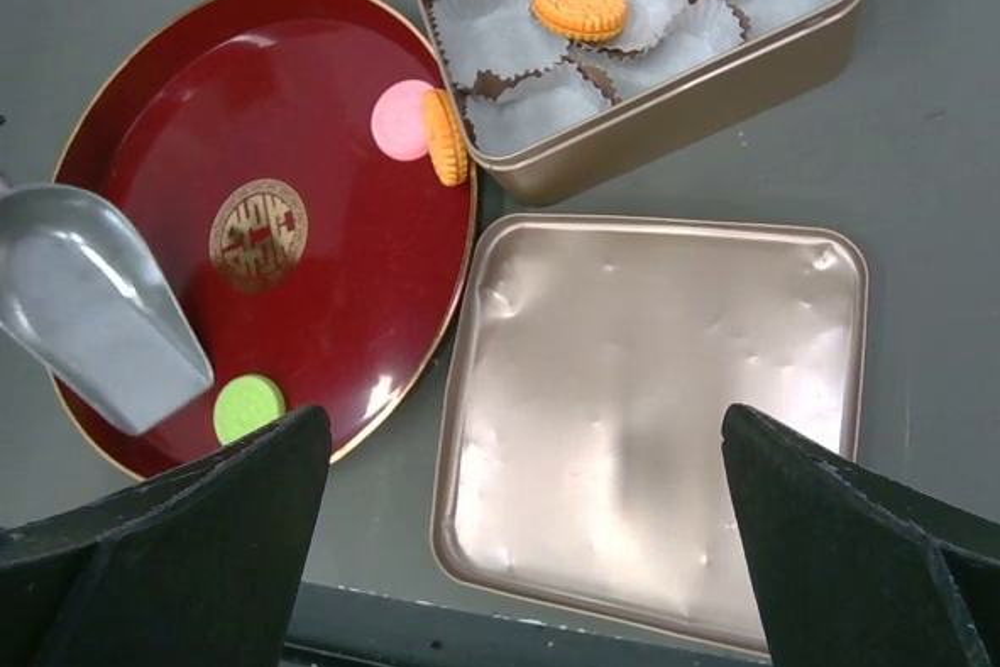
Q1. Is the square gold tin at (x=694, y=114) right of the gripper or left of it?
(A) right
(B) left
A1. A

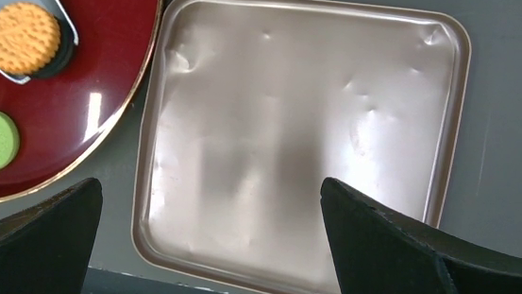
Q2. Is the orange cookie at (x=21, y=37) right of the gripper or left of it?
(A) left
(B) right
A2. A

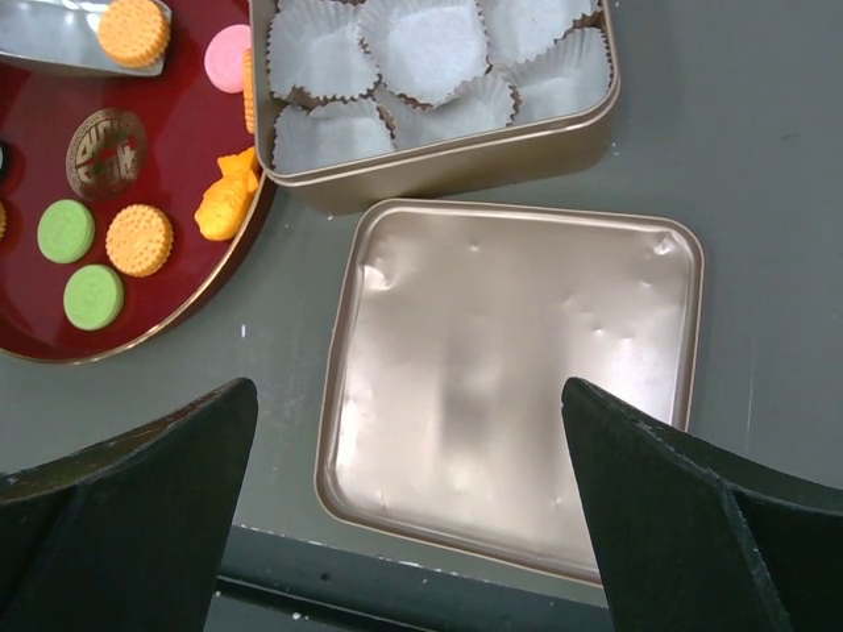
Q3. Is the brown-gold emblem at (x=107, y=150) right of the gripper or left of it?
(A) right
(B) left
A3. B

